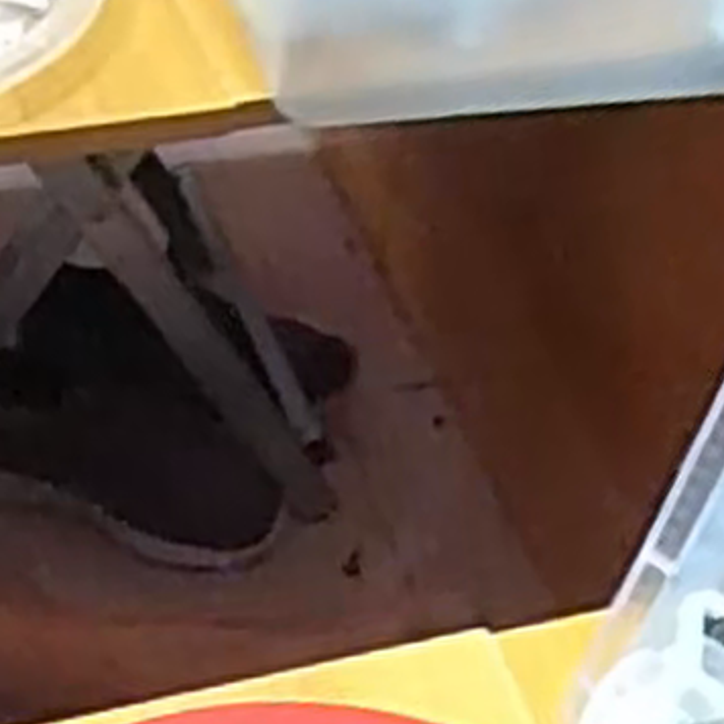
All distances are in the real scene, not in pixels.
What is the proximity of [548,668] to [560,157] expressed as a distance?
927 millimetres

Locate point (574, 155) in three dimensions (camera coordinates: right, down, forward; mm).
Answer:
(176, -172, 1346)

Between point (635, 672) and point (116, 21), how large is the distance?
0.344 m

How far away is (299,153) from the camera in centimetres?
137.1

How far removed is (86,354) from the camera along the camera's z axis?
1.044m

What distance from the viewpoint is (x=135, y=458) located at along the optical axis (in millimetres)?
1072

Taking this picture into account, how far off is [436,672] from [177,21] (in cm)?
30.3

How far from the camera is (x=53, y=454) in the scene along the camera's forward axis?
1066mm

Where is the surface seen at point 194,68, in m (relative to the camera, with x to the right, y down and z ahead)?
(-0.064, -0.113, 0.614)

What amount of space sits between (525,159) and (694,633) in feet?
3.204

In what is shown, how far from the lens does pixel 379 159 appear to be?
135.8 centimetres

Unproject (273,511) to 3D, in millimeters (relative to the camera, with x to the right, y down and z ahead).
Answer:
(-59, 98, 1088)

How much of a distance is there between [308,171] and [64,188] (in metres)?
0.579

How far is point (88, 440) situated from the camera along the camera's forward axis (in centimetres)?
106.4

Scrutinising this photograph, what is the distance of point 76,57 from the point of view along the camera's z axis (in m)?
0.602

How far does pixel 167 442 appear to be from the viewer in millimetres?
1072

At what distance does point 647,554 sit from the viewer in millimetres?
389

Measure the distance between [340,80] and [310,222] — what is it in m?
0.765
